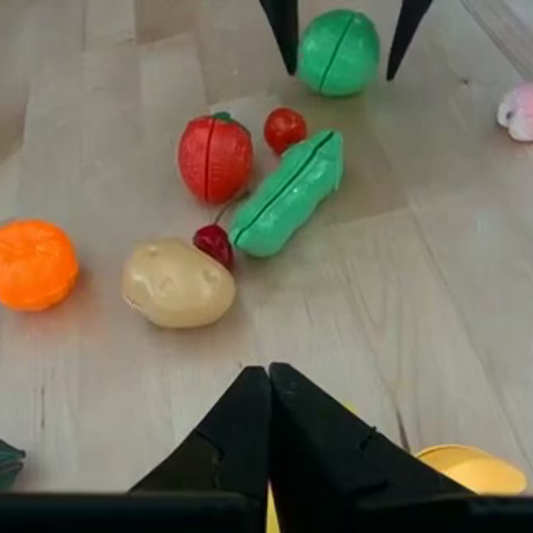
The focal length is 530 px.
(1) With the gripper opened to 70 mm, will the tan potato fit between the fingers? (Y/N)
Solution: Y
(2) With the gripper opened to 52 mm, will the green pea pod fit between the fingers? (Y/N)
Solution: Y
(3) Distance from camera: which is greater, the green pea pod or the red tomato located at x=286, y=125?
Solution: the red tomato
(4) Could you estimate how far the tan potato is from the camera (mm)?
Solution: 248 mm
